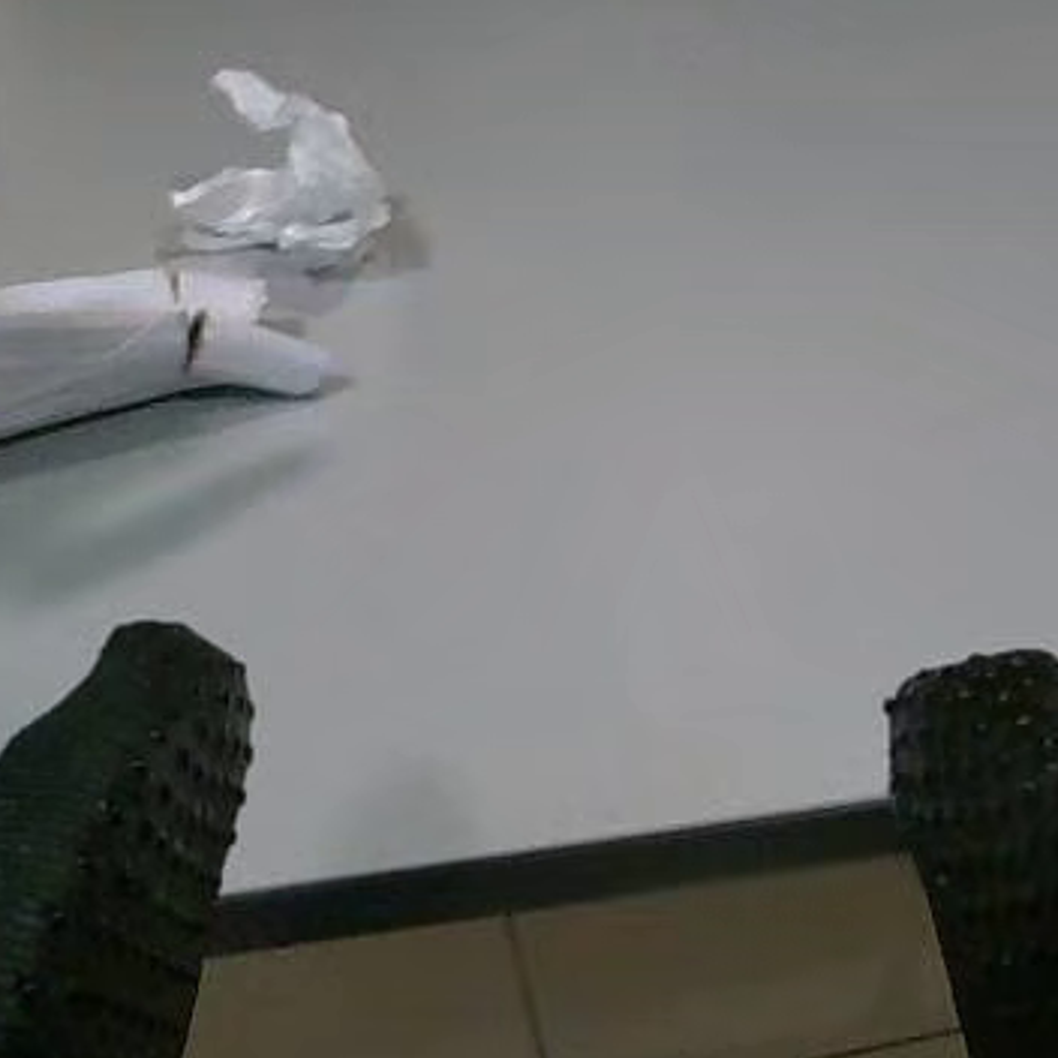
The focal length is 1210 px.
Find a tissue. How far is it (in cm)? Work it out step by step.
Location: (317, 205)
Edge pixels: (266, 249), (317, 104)
Size in the image = √((317 − 266)² + (249 − 104)²) = 154 px
Physical size ≈ 4.4 cm
Depth = focal length × physical size ÷ size in the image = 1210 × 4.4 ÷ 154 = 34.6 cm
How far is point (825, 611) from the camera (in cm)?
22.0
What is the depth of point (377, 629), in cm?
22.5
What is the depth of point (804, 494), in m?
0.246
